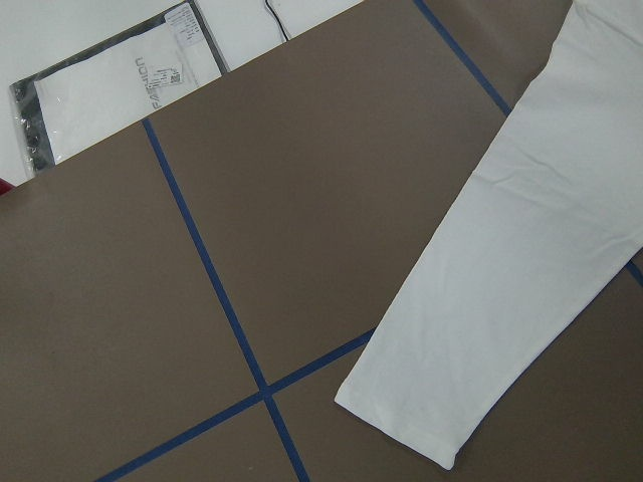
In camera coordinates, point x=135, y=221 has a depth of 59 cm.
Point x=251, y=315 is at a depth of 53 cm.
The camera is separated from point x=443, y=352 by 48 cm.
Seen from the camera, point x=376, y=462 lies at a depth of 46 cm.
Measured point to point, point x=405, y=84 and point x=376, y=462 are 44 cm apart.
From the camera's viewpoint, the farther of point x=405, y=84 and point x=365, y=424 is point x=405, y=84.
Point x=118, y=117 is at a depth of 77 cm.
